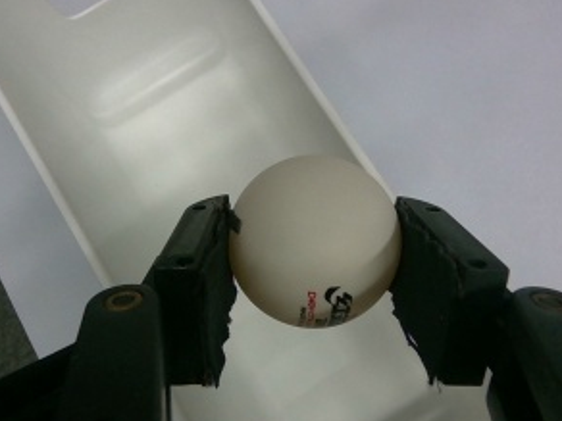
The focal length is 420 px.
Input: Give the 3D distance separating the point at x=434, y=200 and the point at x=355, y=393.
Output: I'd say 10.8 centimetres.
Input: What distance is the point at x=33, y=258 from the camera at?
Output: Its depth is about 23.5 centimetres.
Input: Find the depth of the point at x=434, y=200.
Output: It's roughly 22.4 centimetres from the lens.
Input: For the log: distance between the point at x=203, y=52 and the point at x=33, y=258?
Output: Estimated: 15.3 centimetres.
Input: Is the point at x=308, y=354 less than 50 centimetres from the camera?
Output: yes
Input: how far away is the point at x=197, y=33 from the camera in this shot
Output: 24.0 centimetres from the camera.
